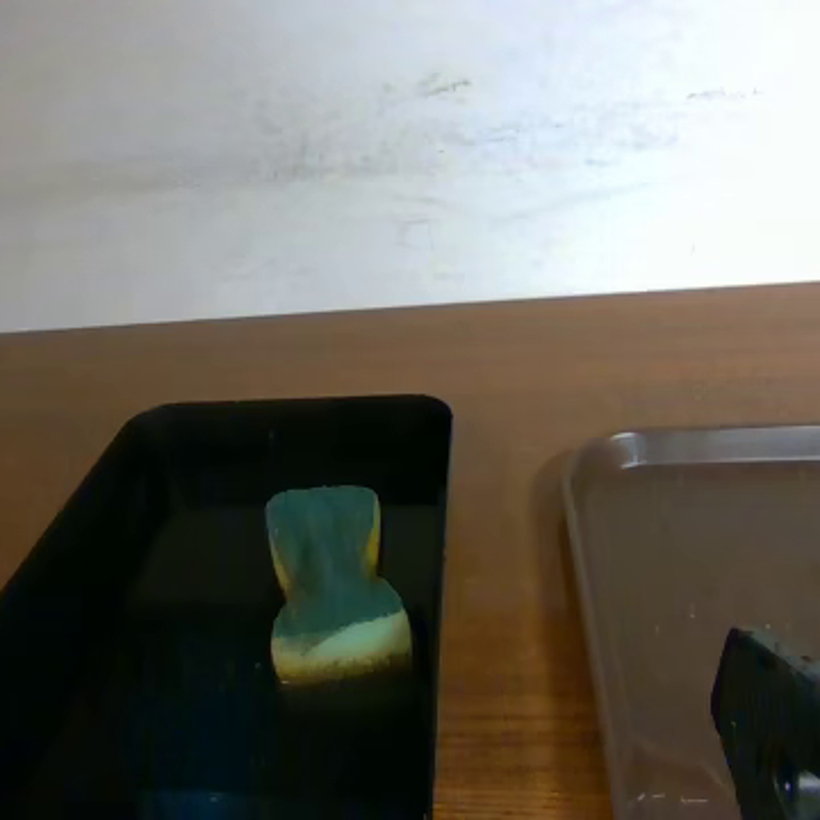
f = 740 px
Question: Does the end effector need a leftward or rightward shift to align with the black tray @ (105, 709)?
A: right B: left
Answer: B: left

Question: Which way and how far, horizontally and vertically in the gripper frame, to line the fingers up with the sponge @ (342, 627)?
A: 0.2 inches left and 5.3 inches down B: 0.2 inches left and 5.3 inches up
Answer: A: 0.2 inches left and 5.3 inches down

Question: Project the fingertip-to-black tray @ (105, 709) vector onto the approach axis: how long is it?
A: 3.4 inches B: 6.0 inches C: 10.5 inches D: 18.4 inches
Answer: B: 6.0 inches

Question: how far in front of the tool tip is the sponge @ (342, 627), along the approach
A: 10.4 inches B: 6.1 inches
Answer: B: 6.1 inches

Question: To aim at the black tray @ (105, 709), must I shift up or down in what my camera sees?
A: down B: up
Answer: A: down

